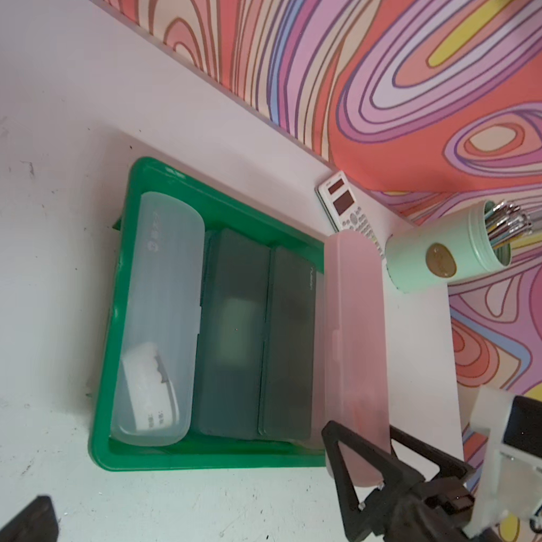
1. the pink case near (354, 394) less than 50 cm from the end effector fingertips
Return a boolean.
true
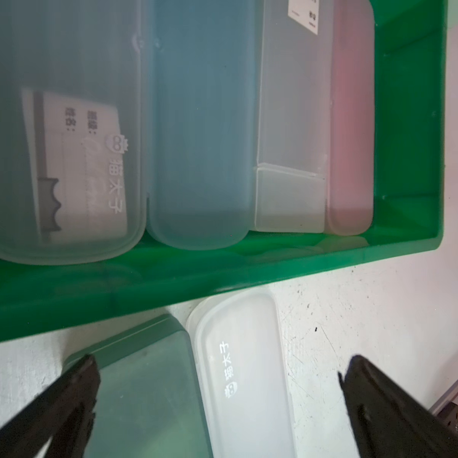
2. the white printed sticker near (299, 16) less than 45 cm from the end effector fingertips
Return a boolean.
true
